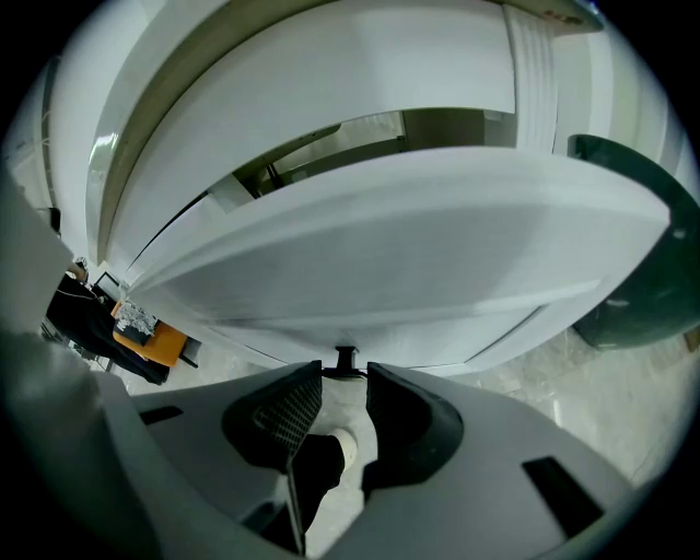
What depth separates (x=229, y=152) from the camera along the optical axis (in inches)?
3.83

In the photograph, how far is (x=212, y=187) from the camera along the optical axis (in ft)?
0.443

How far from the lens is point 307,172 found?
47.6cm

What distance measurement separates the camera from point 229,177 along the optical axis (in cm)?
15.0

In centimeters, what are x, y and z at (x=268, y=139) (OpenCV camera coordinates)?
(-6.0, -10.7, 9.3)

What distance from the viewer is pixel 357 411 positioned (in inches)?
19.25

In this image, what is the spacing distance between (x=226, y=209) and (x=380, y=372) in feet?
0.710

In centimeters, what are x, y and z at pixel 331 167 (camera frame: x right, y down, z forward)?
(-5.4, -36.2, 46.2)

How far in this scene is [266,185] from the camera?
475 mm

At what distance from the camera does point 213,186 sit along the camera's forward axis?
5.36 inches

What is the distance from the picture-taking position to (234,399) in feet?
0.162

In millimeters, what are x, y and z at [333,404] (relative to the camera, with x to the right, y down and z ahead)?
(-58, 450, 526)

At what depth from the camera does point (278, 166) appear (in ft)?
1.612
